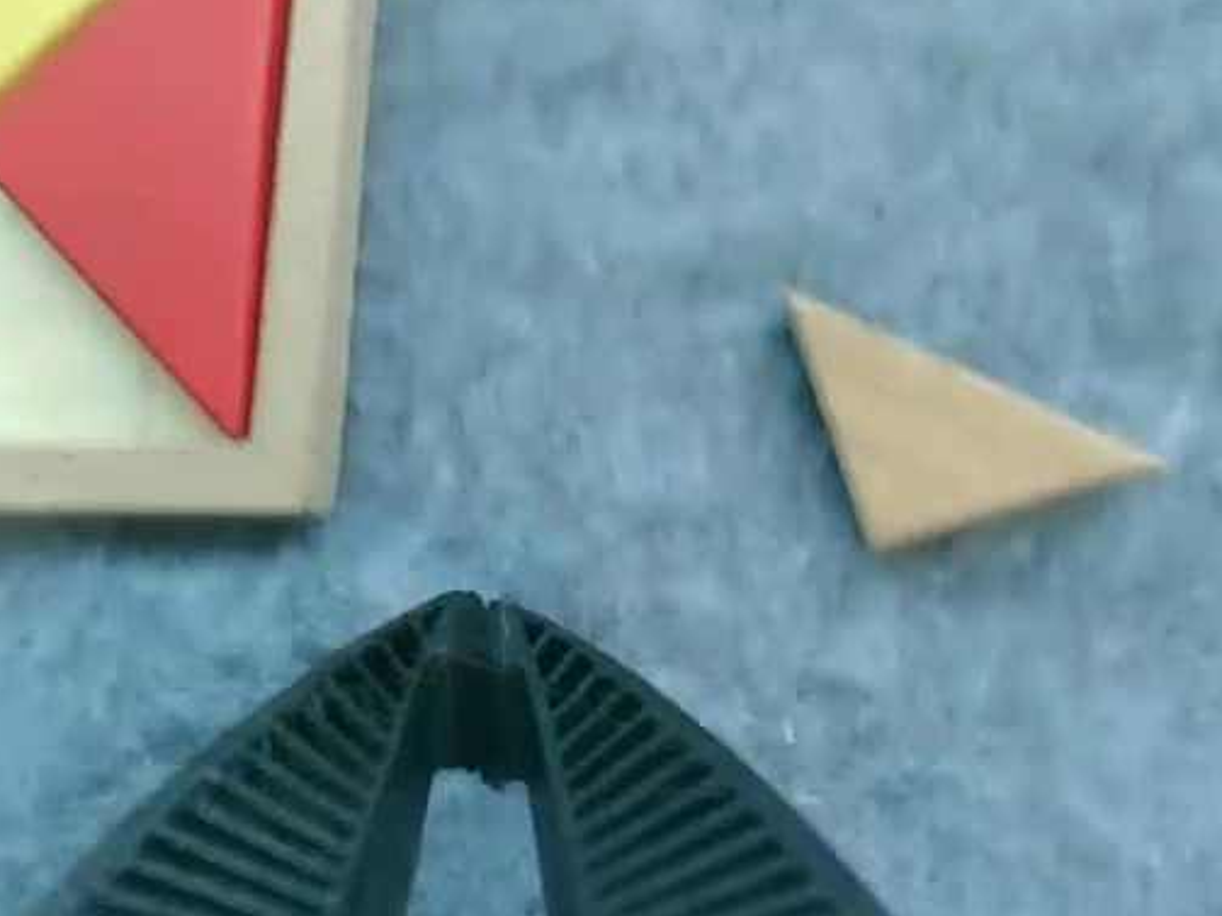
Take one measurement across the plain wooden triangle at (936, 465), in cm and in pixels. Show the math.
Actual size ≈ 2.2 cm
Endpoints: (899, 547), (978, 375)
Apparent size = sqrt((978 - 899)^2 + (547 - 375)^2) = 189 px
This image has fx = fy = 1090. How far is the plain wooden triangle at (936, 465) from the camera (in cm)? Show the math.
Distance = focal length * actual size / apparent size = 1090 * 2.2 / 189 = 12.7 cm
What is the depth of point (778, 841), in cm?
9.0
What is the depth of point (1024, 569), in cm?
13.2
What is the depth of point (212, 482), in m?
0.146
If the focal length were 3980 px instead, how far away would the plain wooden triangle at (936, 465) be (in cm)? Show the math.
Distance = focal length * actual size / apparent size = 3980 * 2.2 / 189 = 46.3 cm
